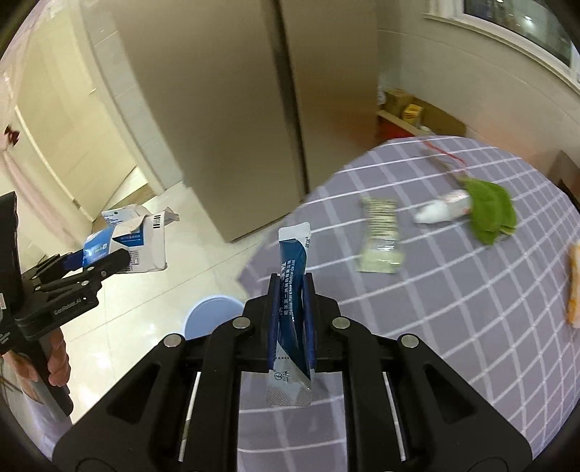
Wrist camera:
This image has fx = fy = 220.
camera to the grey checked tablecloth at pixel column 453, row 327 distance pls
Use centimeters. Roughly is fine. Its depth is about 12 centimeters.
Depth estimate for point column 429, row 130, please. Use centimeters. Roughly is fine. I'd say 103 centimeters.
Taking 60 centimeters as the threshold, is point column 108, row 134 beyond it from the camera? Yes.
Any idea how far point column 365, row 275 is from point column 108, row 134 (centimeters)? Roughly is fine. roughly 228 centimeters
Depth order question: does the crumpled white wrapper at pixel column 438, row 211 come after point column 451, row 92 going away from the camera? No.
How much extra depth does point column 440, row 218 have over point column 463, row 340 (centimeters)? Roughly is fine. Close to 6 centimeters.
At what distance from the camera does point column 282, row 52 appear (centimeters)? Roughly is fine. About 57 centimeters.
